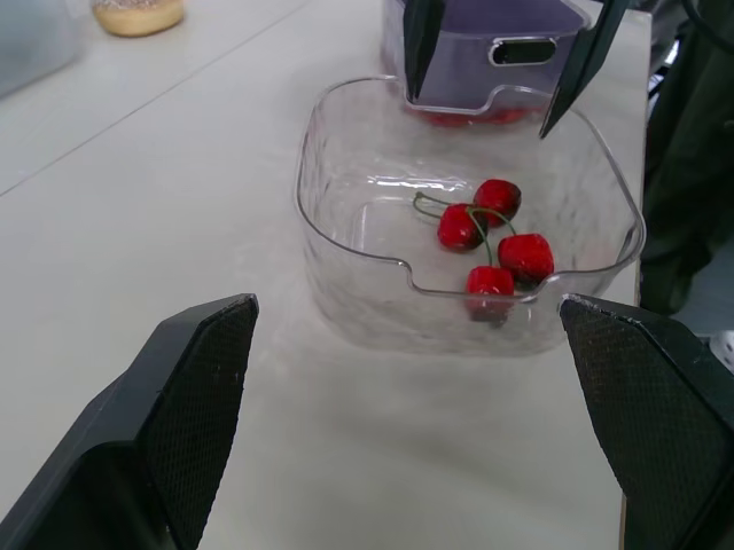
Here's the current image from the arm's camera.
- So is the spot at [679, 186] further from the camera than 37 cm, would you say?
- Yes.
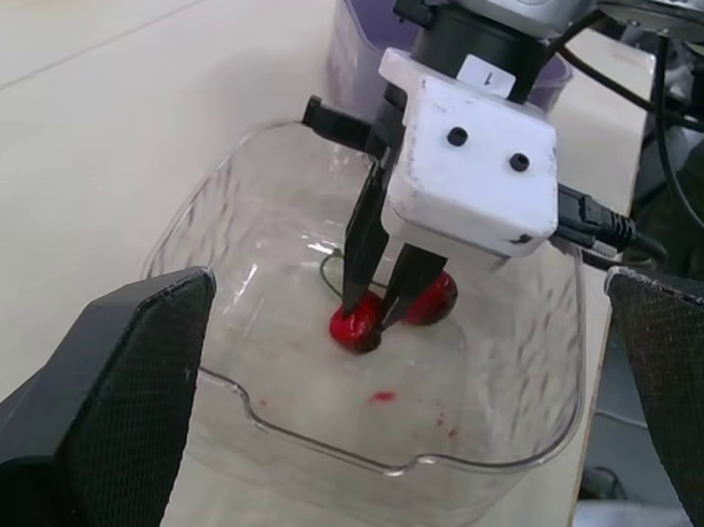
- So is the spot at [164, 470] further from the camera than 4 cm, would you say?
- Yes.
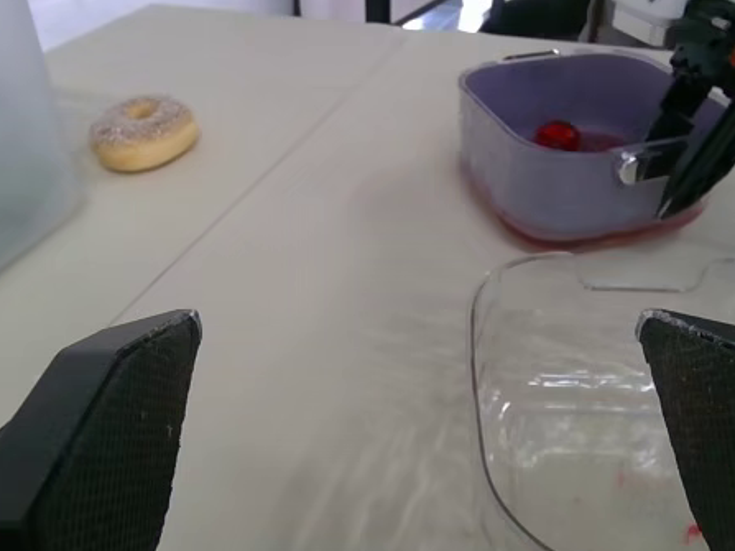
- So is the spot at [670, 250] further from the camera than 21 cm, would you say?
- Yes.
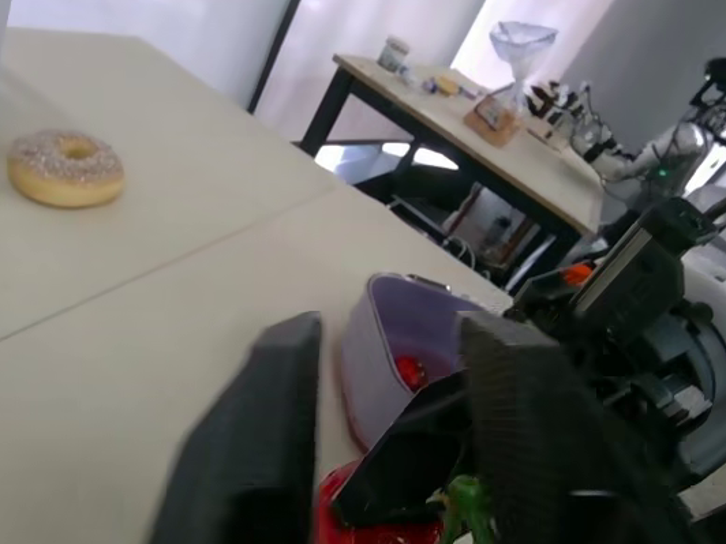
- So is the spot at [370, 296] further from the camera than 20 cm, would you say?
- Yes.
